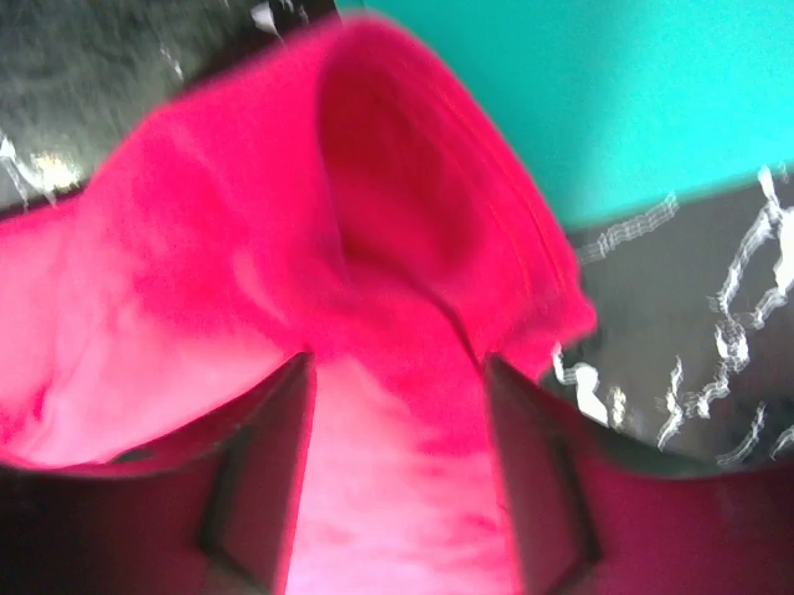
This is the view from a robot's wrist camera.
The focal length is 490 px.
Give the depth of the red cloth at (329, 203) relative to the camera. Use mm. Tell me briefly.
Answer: I'd estimate 123 millimetres.
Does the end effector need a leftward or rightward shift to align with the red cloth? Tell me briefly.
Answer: The red cloth? left.
